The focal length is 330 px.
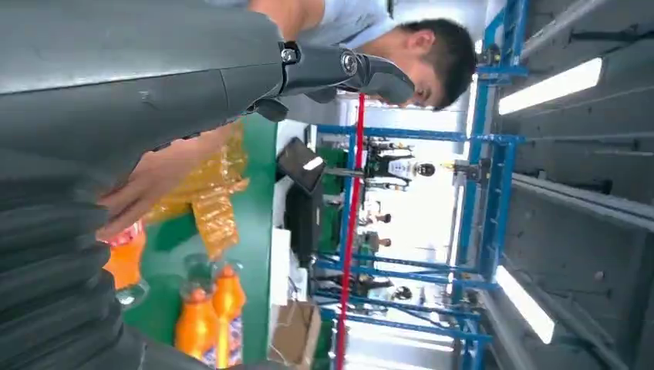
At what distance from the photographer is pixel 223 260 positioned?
71.6cm

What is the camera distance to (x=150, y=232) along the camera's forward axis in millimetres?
499

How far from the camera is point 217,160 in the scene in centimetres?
66.3
